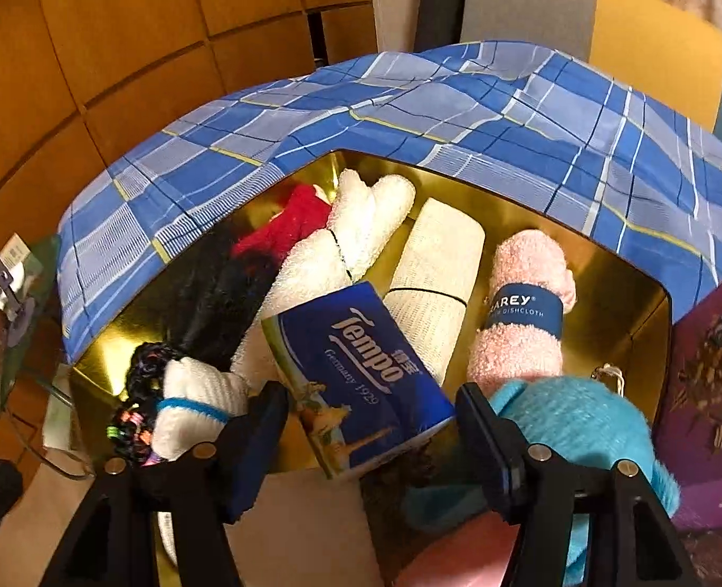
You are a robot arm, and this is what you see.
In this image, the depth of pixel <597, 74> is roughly 15.6 inches.
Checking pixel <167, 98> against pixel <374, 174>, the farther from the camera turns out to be pixel <167, 98>.
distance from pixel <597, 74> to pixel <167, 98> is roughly 39.5 inches
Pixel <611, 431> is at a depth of 2.9 inches.
